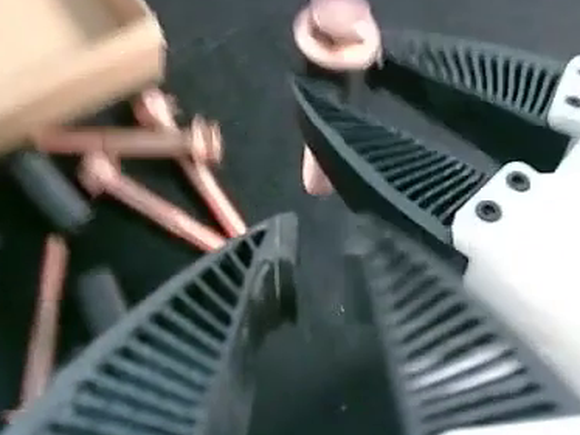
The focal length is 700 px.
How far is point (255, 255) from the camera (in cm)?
11.6
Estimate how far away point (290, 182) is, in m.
0.327
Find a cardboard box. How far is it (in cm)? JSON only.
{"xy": [13, 25], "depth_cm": 30.5}
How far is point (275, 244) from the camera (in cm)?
11.8
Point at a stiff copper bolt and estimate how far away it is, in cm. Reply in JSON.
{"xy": [199, 143], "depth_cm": 31.2}
